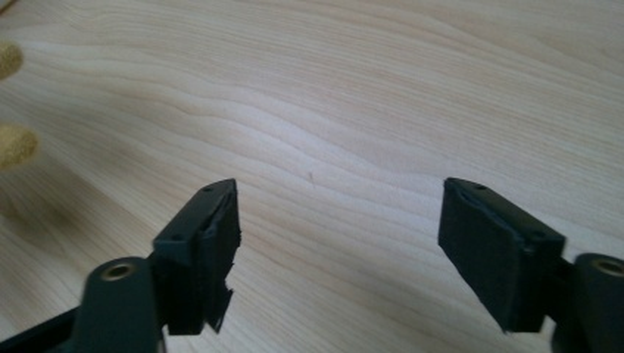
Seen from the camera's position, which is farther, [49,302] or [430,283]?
[49,302]

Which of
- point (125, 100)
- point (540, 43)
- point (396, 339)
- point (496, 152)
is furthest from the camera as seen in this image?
point (125, 100)

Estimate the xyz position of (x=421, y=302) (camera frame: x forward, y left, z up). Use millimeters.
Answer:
(139, -48, -55)

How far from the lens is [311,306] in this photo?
0.475ft

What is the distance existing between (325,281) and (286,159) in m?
0.070

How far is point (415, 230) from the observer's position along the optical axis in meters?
0.152

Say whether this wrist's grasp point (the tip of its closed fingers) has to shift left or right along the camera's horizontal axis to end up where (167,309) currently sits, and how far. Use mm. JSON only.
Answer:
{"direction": "left", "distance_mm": 40}

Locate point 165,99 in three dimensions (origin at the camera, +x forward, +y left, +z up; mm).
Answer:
(217, 99, 53)

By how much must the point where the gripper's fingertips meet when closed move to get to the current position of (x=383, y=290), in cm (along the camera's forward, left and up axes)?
(3.1, -2.3, -4.5)

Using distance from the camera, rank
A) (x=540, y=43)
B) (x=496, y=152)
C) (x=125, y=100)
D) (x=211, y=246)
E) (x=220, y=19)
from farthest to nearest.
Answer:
(x=220, y=19), (x=125, y=100), (x=540, y=43), (x=496, y=152), (x=211, y=246)

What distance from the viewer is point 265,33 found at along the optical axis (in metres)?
0.231

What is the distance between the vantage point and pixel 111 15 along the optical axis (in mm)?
274

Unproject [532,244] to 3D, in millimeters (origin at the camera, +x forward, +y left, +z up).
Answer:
(64, -44, -14)

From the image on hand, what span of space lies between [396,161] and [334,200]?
39mm

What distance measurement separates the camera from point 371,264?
0.149 m

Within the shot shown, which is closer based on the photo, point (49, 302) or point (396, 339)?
point (396, 339)

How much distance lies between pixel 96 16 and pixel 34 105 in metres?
0.097

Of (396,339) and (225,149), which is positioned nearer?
(396,339)

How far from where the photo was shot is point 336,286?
0.482 feet

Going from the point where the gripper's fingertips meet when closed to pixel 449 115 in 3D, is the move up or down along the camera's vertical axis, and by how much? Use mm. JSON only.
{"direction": "up", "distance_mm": 40}

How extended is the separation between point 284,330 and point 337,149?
9.5 cm

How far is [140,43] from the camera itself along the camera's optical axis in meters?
0.250

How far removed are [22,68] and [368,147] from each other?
29.2cm

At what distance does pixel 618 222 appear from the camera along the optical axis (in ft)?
0.460

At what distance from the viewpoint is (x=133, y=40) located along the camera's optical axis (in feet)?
0.831

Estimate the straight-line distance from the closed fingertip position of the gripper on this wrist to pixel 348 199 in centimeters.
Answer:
5.3

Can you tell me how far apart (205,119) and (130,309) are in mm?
164
